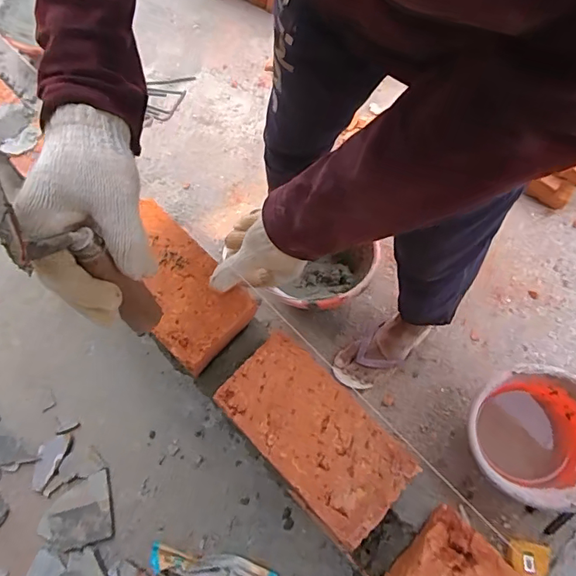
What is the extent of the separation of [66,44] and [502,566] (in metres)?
0.55

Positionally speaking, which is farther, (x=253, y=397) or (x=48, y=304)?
(x=48, y=304)

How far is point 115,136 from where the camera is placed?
31.1 cm

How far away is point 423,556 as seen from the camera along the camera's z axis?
448 mm

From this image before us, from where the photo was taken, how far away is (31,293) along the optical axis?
3.513ft

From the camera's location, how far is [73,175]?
293mm

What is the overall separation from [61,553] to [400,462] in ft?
2.52

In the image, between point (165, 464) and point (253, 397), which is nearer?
point (253, 397)

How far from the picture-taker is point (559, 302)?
3.692ft

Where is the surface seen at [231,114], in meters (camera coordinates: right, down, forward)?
(-0.160, -0.494, 1.258)

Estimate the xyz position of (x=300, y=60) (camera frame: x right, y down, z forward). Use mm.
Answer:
(15, -282, 543)

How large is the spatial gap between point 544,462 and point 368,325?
1.590 ft

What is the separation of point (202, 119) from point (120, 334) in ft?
2.05

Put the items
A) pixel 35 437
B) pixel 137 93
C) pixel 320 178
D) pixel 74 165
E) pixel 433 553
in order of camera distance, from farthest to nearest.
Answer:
pixel 35 437 → pixel 433 553 → pixel 320 178 → pixel 137 93 → pixel 74 165

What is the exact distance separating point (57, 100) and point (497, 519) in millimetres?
1057

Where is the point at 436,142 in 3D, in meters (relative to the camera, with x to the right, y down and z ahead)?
(0.100, -0.099, 0.305)

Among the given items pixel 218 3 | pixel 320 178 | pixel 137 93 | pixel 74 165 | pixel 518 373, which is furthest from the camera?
pixel 218 3

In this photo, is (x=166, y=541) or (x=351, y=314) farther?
(x=351, y=314)

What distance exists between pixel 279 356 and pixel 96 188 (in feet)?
0.90

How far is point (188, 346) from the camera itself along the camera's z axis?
1.639 feet

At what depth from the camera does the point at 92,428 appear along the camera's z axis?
100.0cm

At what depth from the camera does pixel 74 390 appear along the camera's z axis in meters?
1.02

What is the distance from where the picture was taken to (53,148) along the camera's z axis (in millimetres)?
299
